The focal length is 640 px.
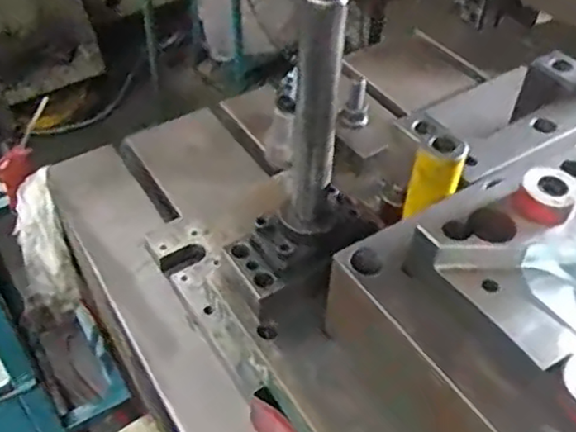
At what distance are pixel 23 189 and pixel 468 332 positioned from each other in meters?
0.711

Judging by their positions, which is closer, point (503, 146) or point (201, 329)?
point (503, 146)

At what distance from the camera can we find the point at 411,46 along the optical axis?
46.82 inches

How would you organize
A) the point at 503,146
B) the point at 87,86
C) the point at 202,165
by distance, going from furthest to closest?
1. the point at 87,86
2. the point at 202,165
3. the point at 503,146

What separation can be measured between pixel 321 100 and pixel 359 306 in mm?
177

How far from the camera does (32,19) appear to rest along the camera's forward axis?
7.741ft

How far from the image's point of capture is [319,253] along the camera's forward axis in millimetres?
583

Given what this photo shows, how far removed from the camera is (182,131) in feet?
3.315

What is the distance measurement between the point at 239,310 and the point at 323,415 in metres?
0.128

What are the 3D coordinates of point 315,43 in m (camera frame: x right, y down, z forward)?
(0.018, -0.122, 0.457)

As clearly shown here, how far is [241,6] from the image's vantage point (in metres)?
2.756

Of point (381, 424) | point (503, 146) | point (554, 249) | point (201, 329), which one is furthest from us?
point (201, 329)

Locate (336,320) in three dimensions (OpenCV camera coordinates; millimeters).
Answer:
(41, 90, 565)

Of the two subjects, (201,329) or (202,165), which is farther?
(202,165)

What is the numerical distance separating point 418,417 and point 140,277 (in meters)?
0.462

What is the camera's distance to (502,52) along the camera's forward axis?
3.759 ft

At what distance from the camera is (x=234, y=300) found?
61.8cm

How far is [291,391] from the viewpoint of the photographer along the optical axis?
56.2cm

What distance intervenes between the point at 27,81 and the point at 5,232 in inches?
49.78

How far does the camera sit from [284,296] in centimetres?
59.2

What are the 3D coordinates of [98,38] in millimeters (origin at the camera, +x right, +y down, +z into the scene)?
(-803, -755, 2658)

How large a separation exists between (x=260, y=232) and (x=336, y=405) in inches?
6.66

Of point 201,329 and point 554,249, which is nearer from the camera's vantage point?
point 554,249
